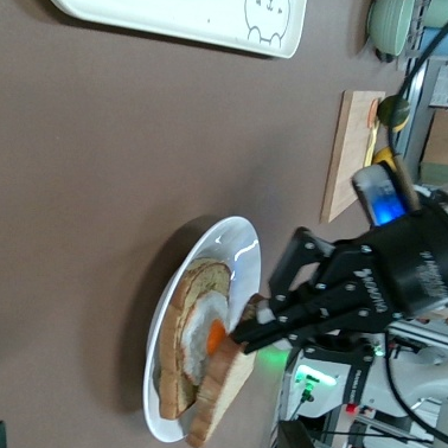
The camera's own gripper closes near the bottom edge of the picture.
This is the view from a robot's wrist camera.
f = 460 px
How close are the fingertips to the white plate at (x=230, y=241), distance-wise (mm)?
304 mm.
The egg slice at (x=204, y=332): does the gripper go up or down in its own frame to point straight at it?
Down.
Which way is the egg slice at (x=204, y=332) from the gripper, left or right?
Right.
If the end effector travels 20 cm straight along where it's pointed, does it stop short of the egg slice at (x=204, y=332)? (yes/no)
Yes.
